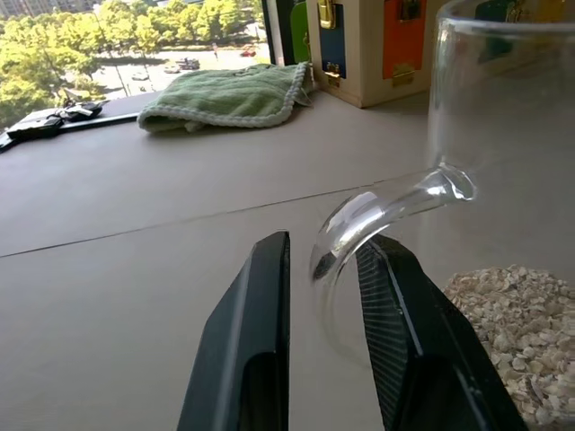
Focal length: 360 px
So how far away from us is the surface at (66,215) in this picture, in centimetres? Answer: 29.8 cm, roughly.
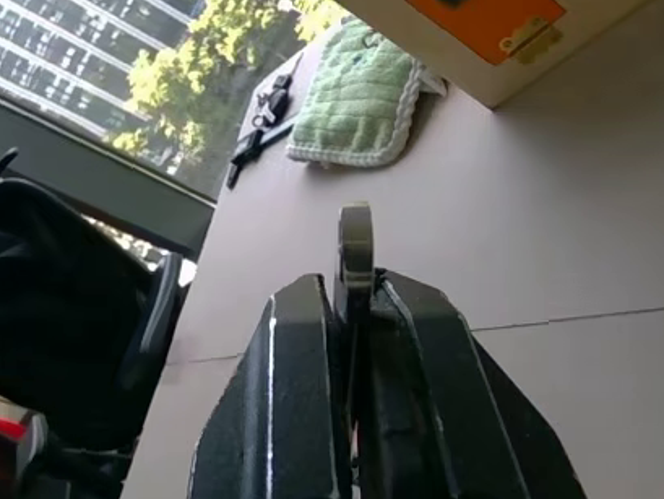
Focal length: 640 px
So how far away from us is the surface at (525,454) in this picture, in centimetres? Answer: 6.4 cm, roughly.
